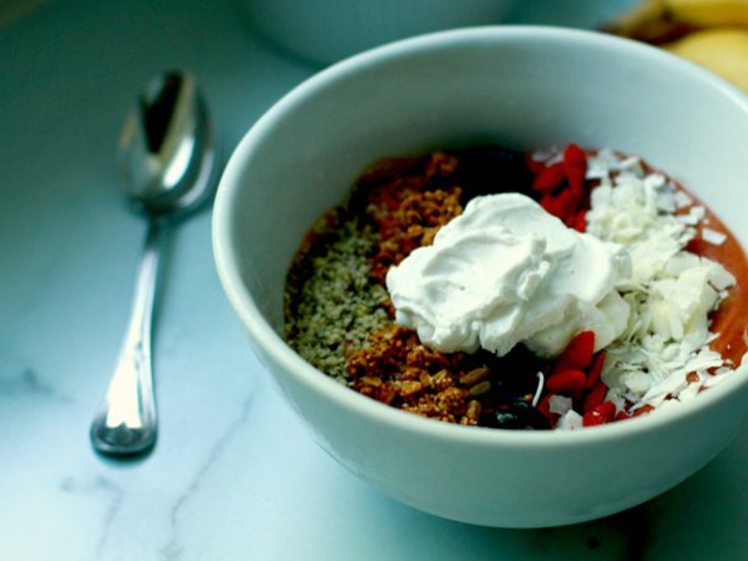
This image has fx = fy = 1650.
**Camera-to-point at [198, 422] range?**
42.3 cm

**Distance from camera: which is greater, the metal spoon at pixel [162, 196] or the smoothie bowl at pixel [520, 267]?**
the metal spoon

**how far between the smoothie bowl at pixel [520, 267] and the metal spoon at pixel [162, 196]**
12.9 cm

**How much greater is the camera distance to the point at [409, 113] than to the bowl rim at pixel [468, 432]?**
10.8 cm

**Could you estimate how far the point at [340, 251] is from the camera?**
43.4 cm

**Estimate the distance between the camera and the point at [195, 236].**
47.2 cm

